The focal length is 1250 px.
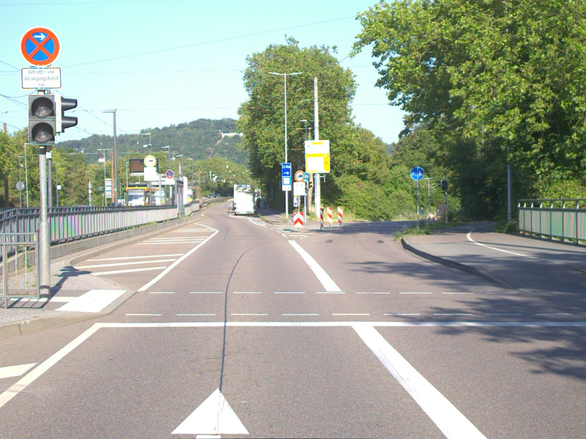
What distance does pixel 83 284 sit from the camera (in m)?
21.8

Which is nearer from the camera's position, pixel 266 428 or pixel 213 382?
pixel 266 428

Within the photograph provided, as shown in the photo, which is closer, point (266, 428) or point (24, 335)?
point (266, 428)

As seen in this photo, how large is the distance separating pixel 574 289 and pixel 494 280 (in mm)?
2429

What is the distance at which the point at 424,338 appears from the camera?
14.2m

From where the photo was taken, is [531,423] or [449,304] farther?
[449,304]

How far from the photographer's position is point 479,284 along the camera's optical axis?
23.4 m

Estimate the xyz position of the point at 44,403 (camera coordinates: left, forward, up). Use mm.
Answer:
(1886, 9512, -1392)

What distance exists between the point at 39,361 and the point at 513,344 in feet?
16.7

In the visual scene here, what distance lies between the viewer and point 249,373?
11130 mm

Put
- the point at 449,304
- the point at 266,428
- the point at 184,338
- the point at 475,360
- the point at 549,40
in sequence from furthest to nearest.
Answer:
the point at 549,40
the point at 449,304
the point at 184,338
the point at 475,360
the point at 266,428

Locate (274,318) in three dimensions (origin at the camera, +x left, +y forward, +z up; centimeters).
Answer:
(24, 1652, -129)

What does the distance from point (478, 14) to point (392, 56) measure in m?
4.64

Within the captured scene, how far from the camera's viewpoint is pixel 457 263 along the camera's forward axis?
2969 centimetres

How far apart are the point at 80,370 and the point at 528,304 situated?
914 cm

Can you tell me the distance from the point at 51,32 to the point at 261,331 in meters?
6.38

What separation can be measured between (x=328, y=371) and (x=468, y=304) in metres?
7.86

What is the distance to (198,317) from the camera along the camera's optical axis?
16.6 m

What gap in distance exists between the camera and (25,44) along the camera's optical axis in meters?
18.4

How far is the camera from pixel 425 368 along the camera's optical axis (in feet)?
37.7

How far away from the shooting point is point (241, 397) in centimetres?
987

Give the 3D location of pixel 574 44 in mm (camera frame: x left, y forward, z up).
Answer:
(-9782, 43693, 6033)

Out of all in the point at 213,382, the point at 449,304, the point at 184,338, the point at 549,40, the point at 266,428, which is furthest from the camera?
the point at 549,40
